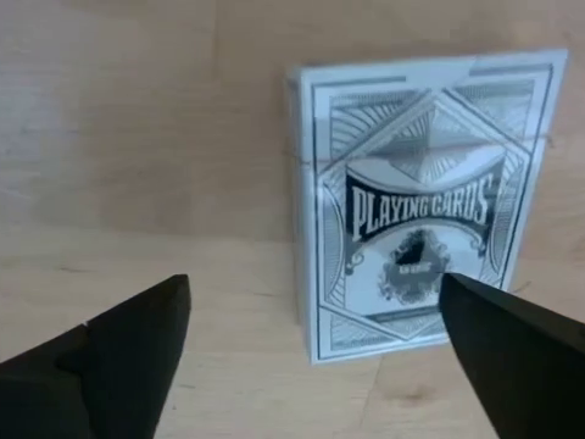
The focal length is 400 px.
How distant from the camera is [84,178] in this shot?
0.107 metres

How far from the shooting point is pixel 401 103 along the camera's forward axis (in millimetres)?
103

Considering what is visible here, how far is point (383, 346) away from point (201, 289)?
66 mm

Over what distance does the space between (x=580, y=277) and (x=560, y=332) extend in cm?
11.2

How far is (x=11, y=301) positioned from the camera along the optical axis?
0.121 meters

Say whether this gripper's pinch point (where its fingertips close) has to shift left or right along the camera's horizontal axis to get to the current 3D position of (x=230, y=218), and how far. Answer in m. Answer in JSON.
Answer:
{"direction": "left", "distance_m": 0.025}

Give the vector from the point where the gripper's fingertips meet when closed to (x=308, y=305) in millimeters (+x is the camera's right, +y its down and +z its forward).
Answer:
(-1, 9, 18)

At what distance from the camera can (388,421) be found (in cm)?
18.3

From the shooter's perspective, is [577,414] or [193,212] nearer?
[577,414]

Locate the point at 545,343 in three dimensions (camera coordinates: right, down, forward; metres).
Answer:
(0.045, 0.022, 0.071)

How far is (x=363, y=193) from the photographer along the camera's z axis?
112mm

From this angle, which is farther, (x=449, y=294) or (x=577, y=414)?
(x=449, y=294)

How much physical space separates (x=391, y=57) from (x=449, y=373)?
13.6 centimetres

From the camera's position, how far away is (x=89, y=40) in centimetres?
9.3

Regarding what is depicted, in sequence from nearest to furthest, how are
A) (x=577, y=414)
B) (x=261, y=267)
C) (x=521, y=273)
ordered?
(x=577, y=414)
(x=261, y=267)
(x=521, y=273)

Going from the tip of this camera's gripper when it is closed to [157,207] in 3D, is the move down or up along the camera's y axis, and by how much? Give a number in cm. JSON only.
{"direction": "up", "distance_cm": 2.2}

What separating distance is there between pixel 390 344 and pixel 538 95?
8.9 centimetres

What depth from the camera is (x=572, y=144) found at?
13.1 cm

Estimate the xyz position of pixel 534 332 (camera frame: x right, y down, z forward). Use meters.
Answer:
(0.044, 0.021, 0.073)

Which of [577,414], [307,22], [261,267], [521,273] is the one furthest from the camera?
[521,273]

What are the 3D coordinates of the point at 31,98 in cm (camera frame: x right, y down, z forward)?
(-6.6, -3.1, 9.6)

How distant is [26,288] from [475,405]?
0.196 metres

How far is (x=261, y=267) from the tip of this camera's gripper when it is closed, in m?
0.028

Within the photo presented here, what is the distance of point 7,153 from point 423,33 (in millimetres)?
115

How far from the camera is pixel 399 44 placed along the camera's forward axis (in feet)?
0.350

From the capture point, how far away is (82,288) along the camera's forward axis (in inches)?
4.85

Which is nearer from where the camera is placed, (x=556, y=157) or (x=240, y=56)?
(x=240, y=56)
